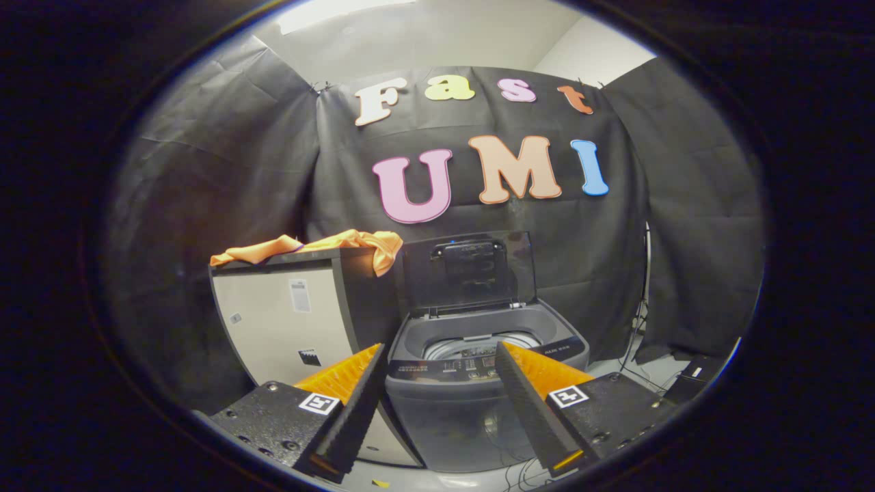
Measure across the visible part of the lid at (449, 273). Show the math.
Actual span: about 36.0 cm
Edge pixels: (404, 279), (532, 265)
Apparent span = sqrt((532 - 404)^2 + (279 - 265)^2) = 129 px
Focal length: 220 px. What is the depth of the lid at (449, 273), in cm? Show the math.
Distance from the camera = focal length * actual span / apparent span = 220 * 36.0 / 129 = 61.4 cm
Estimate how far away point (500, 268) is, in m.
0.593
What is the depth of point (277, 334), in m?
0.296
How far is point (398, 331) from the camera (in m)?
0.486
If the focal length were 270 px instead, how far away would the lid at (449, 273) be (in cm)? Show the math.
Distance from the camera = focal length * actual span / apparent span = 270 * 36.0 / 129 = 75.3 cm
